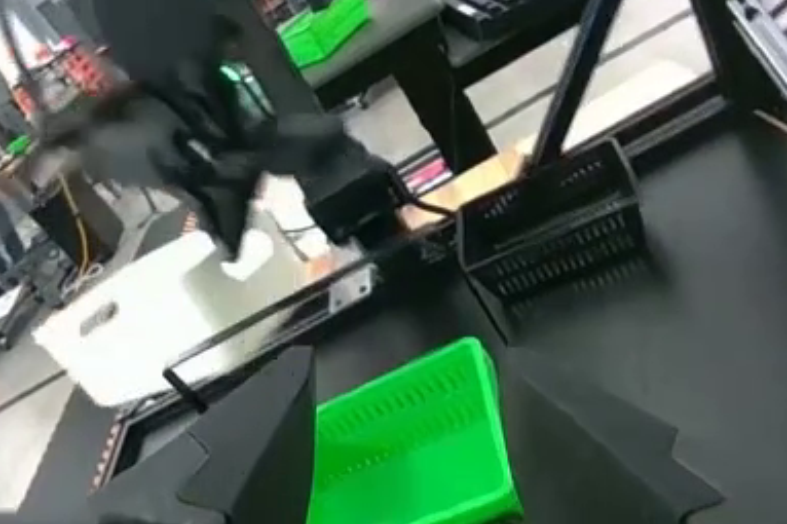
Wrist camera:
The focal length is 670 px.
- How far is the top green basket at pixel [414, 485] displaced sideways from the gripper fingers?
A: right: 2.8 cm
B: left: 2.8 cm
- A
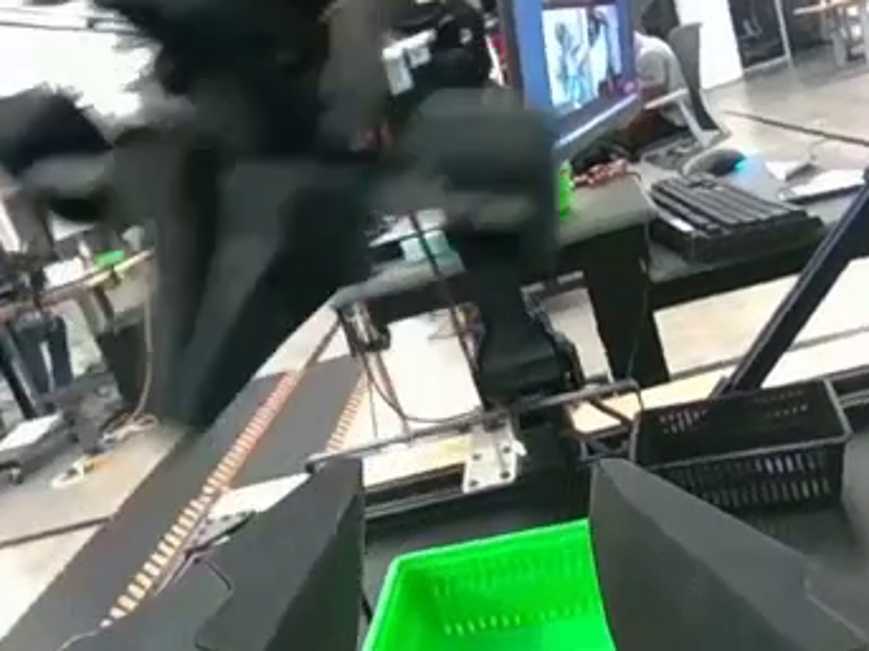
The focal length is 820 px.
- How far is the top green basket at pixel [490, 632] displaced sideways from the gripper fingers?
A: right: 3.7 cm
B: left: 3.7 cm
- A
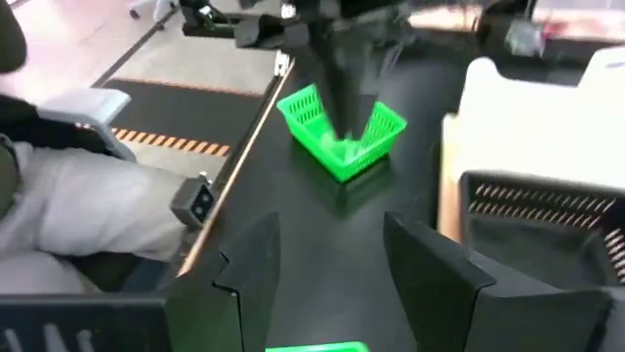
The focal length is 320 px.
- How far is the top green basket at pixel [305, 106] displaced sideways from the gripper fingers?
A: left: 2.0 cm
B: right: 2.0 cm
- A
